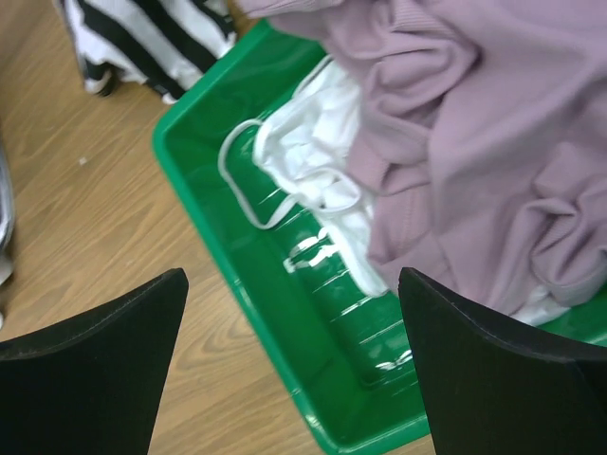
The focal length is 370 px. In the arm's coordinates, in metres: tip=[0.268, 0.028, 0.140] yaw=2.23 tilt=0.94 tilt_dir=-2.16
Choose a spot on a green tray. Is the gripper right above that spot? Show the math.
Green tray: at (336, 343)
Where the gripper would land: (359, 259)
Gap right in the picture ≈ -0.022 m
Gap up in the picture ≈ -0.063 m
Picture right, in the arm's axes = (cos(yaw), sin(yaw)) = (cos(2.23), sin(2.23)) = (-0.612, 0.790)
Picture up, in the arm's axes = (-sin(yaw), cos(yaw)) = (-0.790, -0.612)
Move = gap right · picture right + gap up · picture up = -0.022 · (-0.612, 0.790) + (-0.063) · (-0.790, -0.612) = (0.063, 0.021) m
Target = tip + move = (0.268, 0.028) + (0.063, 0.021) = (0.331, 0.049) m
Length of the move = √(0.063² + 0.021²) = 0.066 m
Lined up (within 0.02 m)? 0.066 ≥ 0.02, so no
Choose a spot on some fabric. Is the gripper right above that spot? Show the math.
Fabric: at (477, 151)
Where the gripper would land: (359, 259)
Gap right in the picture ≈ 0.070 m
Gap up in the picture ≈ 0.057 m
Picture right, in the arm's axes = (cos(yaw), sin(yaw)) = (cos(2.23), sin(2.23)) = (-0.612, 0.790)
Picture up, in the arm's axes = (-sin(yaw), cos(yaw)) = (-0.790, -0.612)
Move = gap right · picture right + gap up · picture up = 0.070 · (-0.612, 0.790) + 0.057 · (-0.790, -0.612) = (-0.088, 0.020) m
Target = tip + move = (0.268, 0.028) + (-0.088, 0.020) = (0.180, 0.048) m
Length of the move = √((-0.088)² + 0.020²) = 0.090 m
Lined up (within 0.02 m)? 0.090 ≥ 0.02, so no
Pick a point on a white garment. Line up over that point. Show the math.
White garment: at (302, 142)
Where the gripper would land: (359, 259)
Gap right in the picture ≈ -0.041 m
Gap up in the picture ≈ 0.081 m
Picture right, in the arm's axes = (cos(yaw), sin(yaw)) = (cos(2.23), sin(2.23)) = (-0.612, 0.790)
Picture up, in the arm's axes = (-sin(yaw), cos(yaw)) = (-0.790, -0.612)
Move = gap right · picture right + gap up · picture up = -0.041 · (-0.612, 0.790) + 0.081 · (-0.790, -0.612) = (-0.039, -0.082) m
Target = tip + move = (0.268, 0.028) + (-0.039, -0.082) = (0.229, -0.054) m
Length of the move = √((-0.039)² + (-0.082)²) = 0.091 m
Lined up before the move (within 0.02 m)? 0.091 ≥ 0.02, so no
